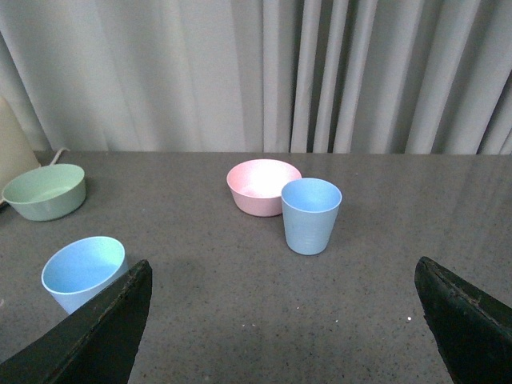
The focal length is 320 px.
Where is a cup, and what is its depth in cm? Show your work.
Location: (312, 200)
Opposite edges: (295, 251), (316, 178)
Size in the image = √((316 − 295)² + (251 − 178)²) = 76 px
Physical size ≈ 10.2 cm
Distance = focal length × physical size ÷ size in the image = 320 × 10.2 ÷ 76 = 42.9 cm
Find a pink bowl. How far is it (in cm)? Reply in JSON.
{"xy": [257, 182], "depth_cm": 56.2}
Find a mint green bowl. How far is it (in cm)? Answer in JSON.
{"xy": [34, 203], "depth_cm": 46.6}
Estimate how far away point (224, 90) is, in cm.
61.7
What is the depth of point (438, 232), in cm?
46.1
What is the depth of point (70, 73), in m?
0.630
